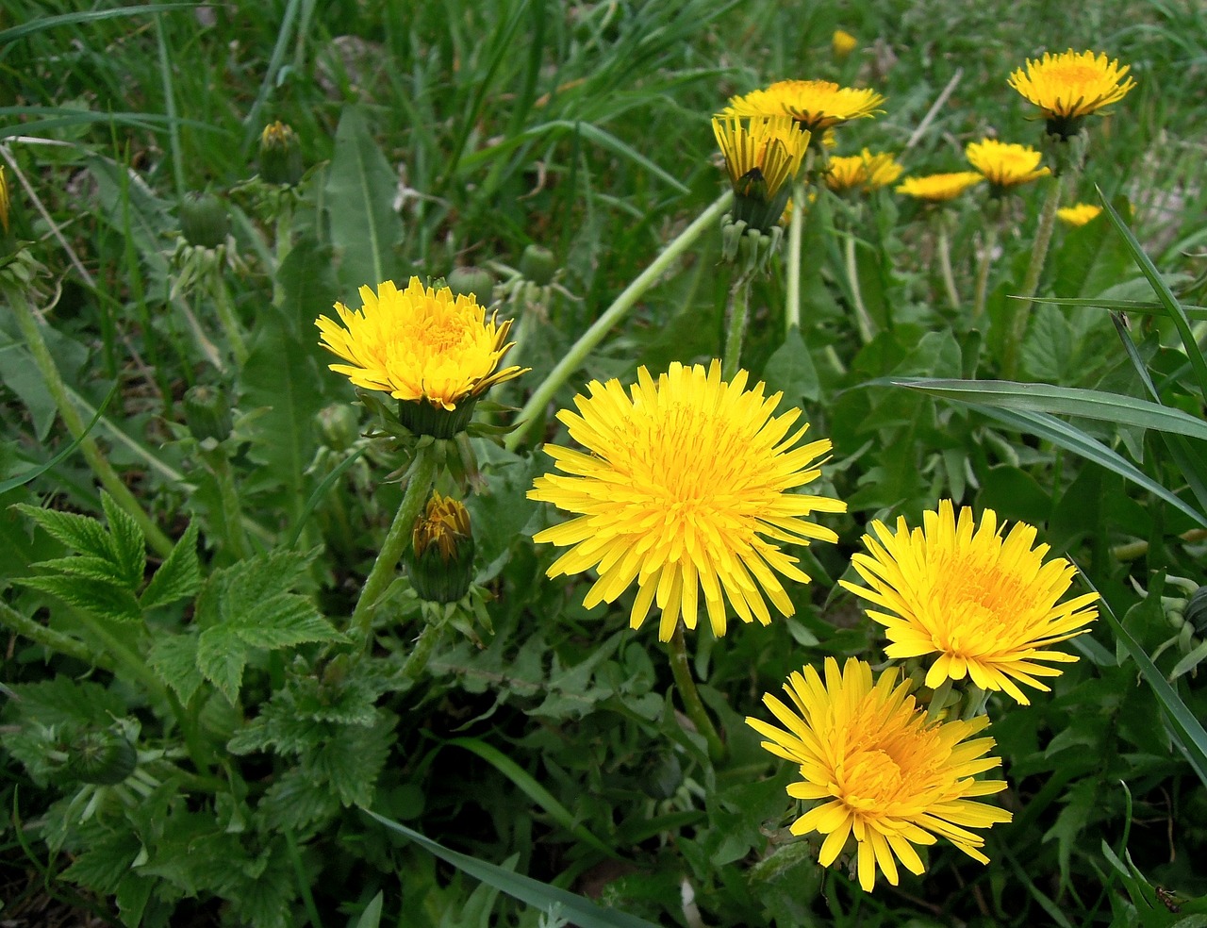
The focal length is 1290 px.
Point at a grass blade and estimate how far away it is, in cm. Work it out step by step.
Pixel: (524, 886)
Opposite edges: (365, 811), (656, 927)
Size in pixels = sqrt((656 - 365)^2 + (927 - 811)^2) = 313 px
True size: about 4.9 cm
Depth = focal length * true size / size in pixels = 1290 * 4.9 / 313 = 20.2 cm
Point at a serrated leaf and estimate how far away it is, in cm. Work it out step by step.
Pixel: (90, 595)
Opposite edges: (20, 578), (141, 611)
Size in pixels = sqrt((141 - 20)^2 + (611 - 578)^2) = 125 px
True size: about 2.1 cm
Depth = focal length * true size / size in pixels = 1290 * 2.1 / 125 = 21.7 cm
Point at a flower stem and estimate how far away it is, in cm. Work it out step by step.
Pixel: (613, 319)
Opposite edges: (504, 444), (727, 190)
Size in pixels = sqrt((727 - 504)^2 + (444 - 190)^2) = 338 px
True size: about 7.0 cm
Depth = focal length * true size / size in pixels = 1290 * 7.0 / 338 = 26.7 cm
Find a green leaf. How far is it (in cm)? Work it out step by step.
Pixel: (362, 206)
Opposite edges: (353, 107), (370, 285)
Size in pixels = sqrt((370 - 353)^2 + (285 - 107)^2) = 179 px
True size: about 4.2 cm
Depth = focal length * true size / size in pixels = 1290 * 4.2 / 179 = 30.3 cm
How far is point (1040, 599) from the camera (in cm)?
19.3
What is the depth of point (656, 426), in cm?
20.8
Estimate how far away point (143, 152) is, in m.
0.35
